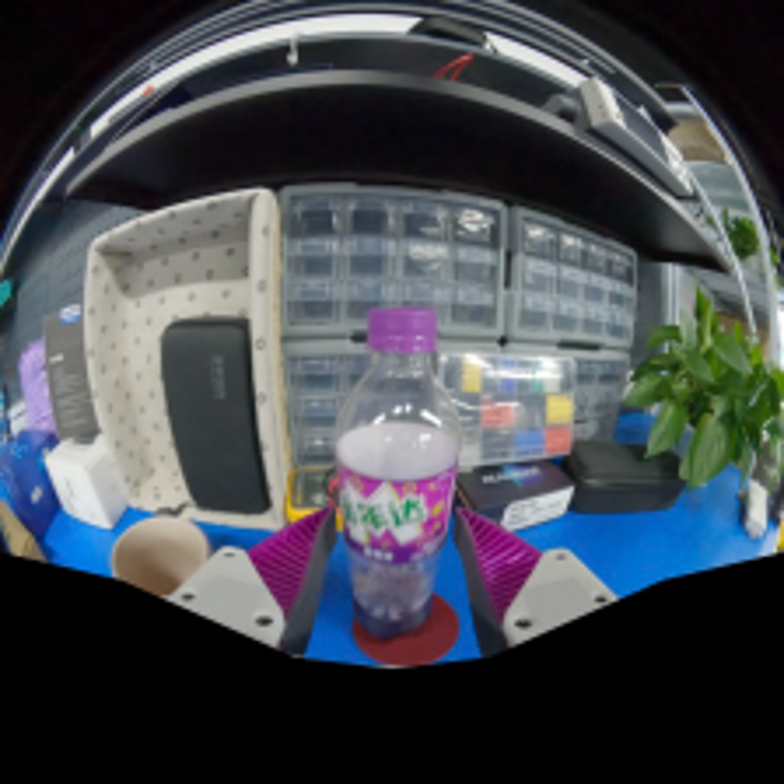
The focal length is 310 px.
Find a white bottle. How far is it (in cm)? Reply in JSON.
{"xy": [397, 435], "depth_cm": 11.9}
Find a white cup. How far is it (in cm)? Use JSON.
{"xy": [162, 561], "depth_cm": 17.3}
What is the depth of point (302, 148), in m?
0.280
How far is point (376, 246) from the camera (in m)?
0.319
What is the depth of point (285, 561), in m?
0.096
